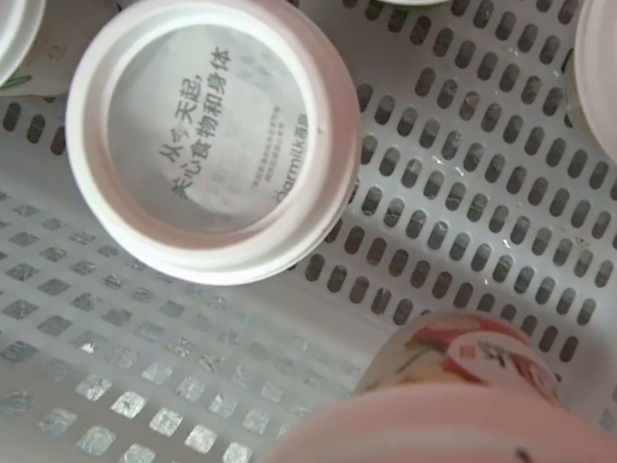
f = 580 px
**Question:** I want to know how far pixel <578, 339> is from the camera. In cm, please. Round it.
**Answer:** 22 centimetres

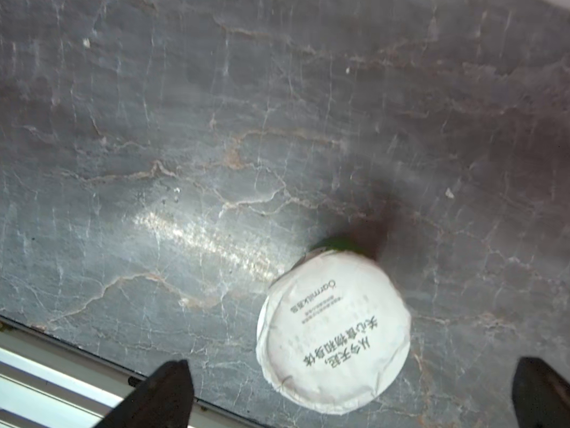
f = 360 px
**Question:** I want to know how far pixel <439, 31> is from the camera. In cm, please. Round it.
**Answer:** 19 centimetres

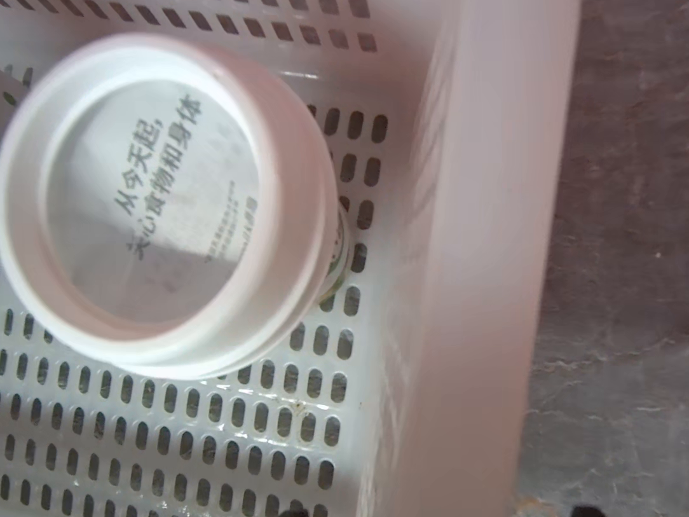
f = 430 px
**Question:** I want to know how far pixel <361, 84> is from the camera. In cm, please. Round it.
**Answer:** 18 centimetres

